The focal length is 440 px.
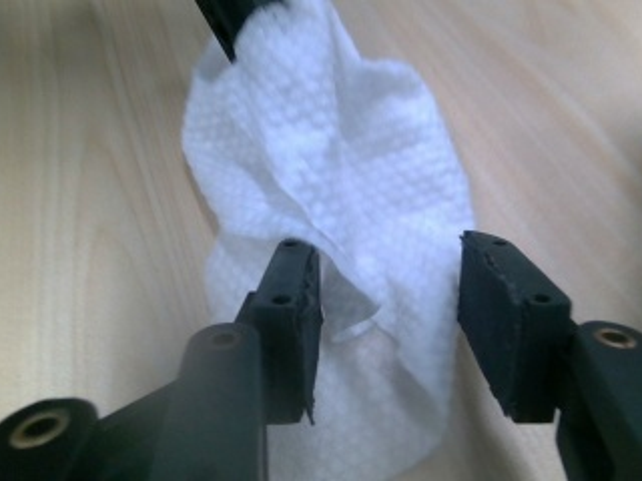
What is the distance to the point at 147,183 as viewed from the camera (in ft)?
0.491

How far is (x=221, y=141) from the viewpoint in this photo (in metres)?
0.115

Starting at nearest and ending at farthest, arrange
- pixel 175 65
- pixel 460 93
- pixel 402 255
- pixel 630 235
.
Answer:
1. pixel 402 255
2. pixel 630 235
3. pixel 460 93
4. pixel 175 65

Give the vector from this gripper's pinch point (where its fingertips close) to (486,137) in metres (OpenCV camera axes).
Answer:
(0.038, -0.041, 0.030)

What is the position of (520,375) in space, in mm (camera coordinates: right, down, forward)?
(31, 21, 64)

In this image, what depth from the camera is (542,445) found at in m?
0.098

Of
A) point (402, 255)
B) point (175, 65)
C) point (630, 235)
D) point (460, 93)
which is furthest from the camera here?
point (175, 65)

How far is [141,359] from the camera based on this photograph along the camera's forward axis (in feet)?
0.397

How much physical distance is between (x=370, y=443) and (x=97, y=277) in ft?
0.304

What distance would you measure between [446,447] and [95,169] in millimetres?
141

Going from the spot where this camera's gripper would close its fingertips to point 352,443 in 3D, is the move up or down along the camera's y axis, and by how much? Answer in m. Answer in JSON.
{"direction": "down", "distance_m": 0.042}

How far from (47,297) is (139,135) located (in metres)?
0.063

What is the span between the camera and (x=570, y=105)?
5.64 inches

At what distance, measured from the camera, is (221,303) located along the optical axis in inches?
4.40

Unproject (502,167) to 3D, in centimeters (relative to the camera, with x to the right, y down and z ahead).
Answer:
(5.8, -2.3, 13.5)

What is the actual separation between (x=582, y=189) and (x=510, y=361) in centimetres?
8.7

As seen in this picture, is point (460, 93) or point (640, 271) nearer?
point (640, 271)

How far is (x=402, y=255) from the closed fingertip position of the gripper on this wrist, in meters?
0.014

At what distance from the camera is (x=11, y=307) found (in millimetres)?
134

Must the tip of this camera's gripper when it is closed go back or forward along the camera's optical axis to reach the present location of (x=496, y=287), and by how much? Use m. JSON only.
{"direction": "back", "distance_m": 0.040}

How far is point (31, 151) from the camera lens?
0.537 ft

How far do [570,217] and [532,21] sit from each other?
3.55 inches

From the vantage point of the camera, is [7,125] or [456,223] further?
[7,125]

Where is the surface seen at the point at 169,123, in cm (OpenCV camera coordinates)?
(-5.4, -4.2, 16.2)

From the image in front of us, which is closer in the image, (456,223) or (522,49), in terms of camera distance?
(456,223)

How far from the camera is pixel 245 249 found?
0.350ft

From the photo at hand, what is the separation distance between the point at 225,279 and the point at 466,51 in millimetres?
124
